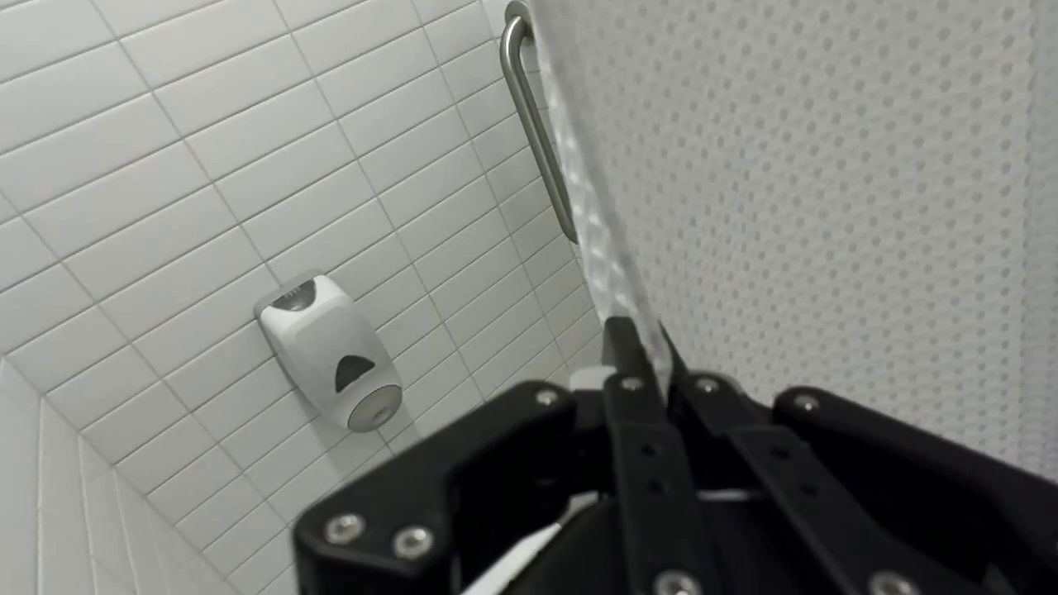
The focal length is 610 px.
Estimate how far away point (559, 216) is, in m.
1.315
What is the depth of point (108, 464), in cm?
97.3
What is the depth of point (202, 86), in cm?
92.4
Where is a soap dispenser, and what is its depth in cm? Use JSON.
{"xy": [331, 354], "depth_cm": 103.4}
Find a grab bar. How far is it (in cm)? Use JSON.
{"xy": [537, 131], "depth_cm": 120.2}
